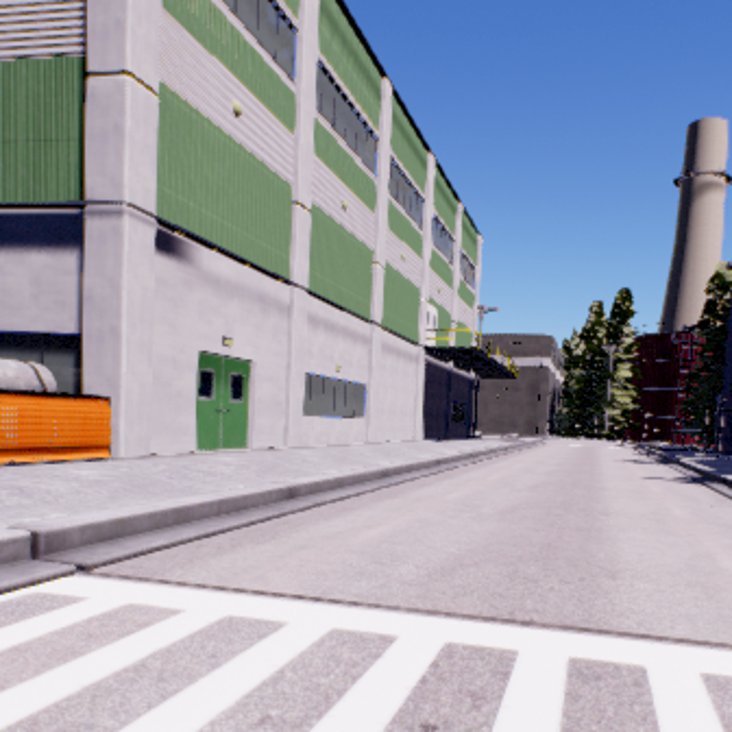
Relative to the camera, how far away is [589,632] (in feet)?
13.3

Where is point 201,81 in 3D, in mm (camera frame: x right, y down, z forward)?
(-3678, -6410, 18232)

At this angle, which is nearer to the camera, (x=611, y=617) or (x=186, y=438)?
(x=611, y=617)

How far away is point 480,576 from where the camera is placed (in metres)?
5.58

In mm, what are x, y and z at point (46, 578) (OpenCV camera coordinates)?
(-2211, 1527, 4999)

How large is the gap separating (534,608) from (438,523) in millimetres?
3881

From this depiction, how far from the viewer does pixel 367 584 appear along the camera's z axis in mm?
5172

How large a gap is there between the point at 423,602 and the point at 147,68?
562 inches

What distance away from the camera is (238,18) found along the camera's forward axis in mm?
19904

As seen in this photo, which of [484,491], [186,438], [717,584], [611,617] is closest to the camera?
[611,617]

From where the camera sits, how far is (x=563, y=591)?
5.12 metres

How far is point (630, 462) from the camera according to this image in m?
27.4

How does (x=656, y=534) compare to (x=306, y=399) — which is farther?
(x=306, y=399)

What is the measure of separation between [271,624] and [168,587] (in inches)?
46.2

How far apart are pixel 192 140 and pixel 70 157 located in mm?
2933

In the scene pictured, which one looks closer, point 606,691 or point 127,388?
point 606,691

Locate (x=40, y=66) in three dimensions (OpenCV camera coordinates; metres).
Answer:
(-6.47, -5.86, 16.33)

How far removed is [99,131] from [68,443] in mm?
6308

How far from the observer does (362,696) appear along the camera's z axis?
3.03 meters

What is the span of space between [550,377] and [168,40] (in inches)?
2509

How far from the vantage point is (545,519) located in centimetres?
923

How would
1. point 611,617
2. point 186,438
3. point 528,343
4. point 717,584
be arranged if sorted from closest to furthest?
1. point 611,617
2. point 717,584
3. point 186,438
4. point 528,343

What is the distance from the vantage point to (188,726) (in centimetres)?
271
